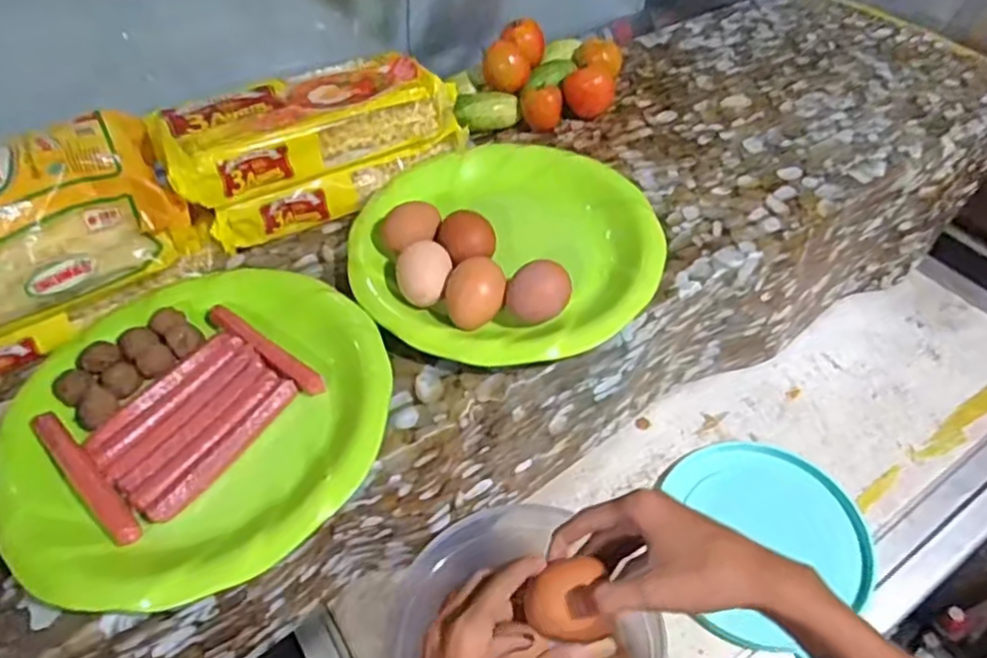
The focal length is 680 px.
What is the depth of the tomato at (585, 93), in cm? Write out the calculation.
Endpoints: (561, 87), (616, 87)
Physical span ≈ 5.4 cm
Span in the image = 616 - 561 = 55 px
Distance from the camera = focal length × physical span / span in the image = 680 × 5.4 / 55 = 66.8 cm
